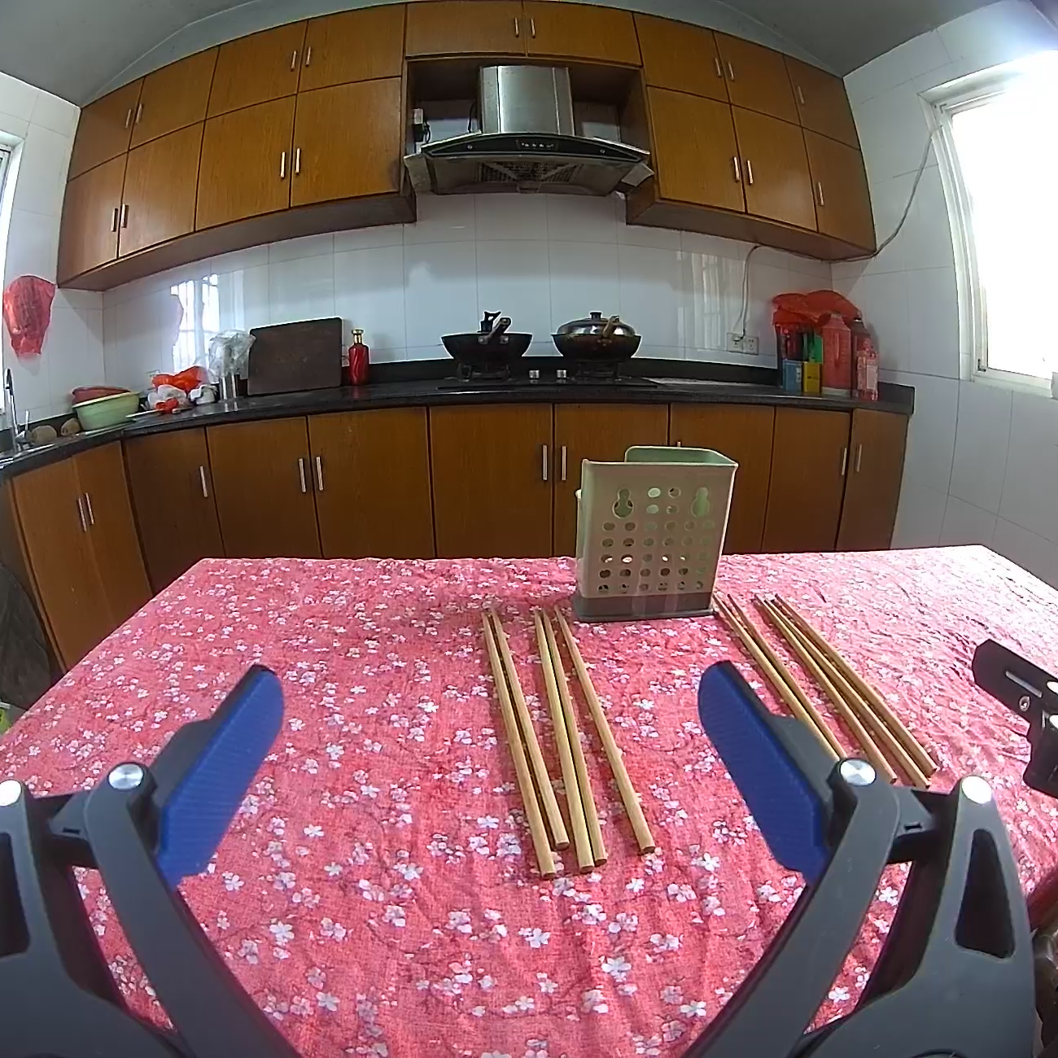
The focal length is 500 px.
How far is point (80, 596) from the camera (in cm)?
118.6
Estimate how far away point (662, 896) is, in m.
0.176
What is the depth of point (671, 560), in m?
0.413
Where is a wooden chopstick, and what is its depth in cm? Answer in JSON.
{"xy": [583, 677], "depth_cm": 34.4}
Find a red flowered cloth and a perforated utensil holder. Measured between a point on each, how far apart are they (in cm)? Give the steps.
Red flowered cloth: at (371, 898), depth ≈ 18.0 cm
Perforated utensil holder: at (651, 516), depth ≈ 39.7 cm
Gap in the image plane ≈ 26.0 cm
Depth gap = 39.7 - 18.0 = 21.7 cm
Distance = √(gap in the image plane² + depth gap²) = √(26.0² + 21.7²) = 33.9 cm
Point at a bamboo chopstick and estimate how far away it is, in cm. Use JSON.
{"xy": [516, 688], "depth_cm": 33.6}
